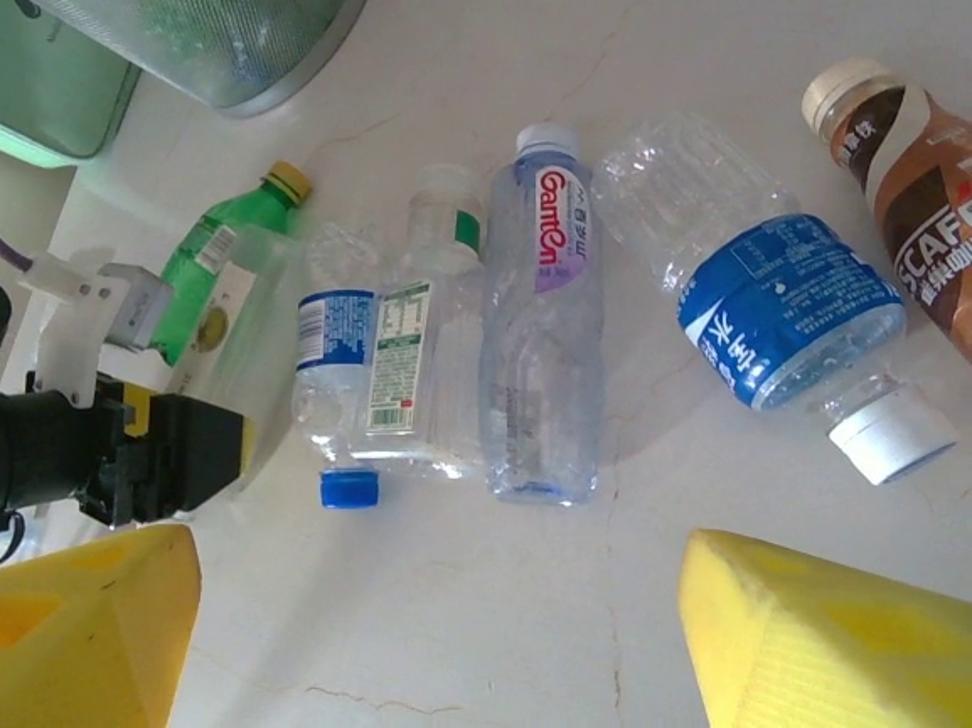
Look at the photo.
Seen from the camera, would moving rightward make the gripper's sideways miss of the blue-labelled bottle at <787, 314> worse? no
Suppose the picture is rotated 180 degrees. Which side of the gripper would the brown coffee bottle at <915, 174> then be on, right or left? left
